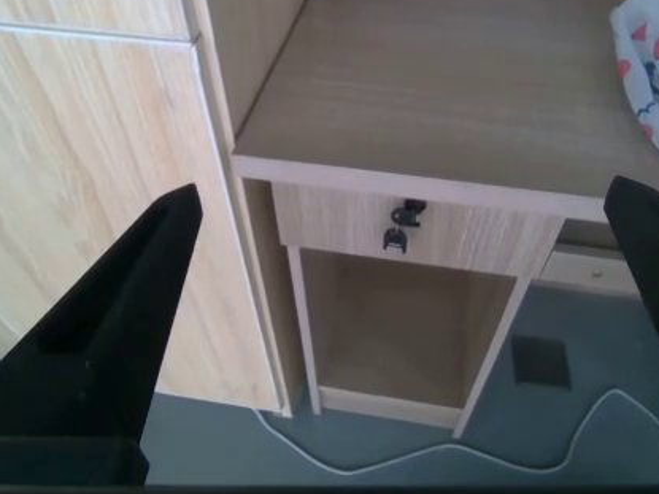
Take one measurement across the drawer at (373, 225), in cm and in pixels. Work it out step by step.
Physical span ~ 26.0 cm
Edges: (276, 213), (528, 245)
Span in the image = sqrt((528 - 276)**2 + (245 - 213)**2) = 254 px
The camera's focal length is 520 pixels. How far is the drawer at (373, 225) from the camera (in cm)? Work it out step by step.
Distance = focal length * physical span / span in the image = 520 * 26.0 / 254 = 53.2 cm
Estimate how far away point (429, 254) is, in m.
0.557
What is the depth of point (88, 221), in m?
0.587
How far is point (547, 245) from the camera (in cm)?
52.2
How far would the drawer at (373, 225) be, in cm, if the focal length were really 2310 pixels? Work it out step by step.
Distance = focal length * physical span / span in the image = 2310 * 26.0 / 254 = 236.5 cm
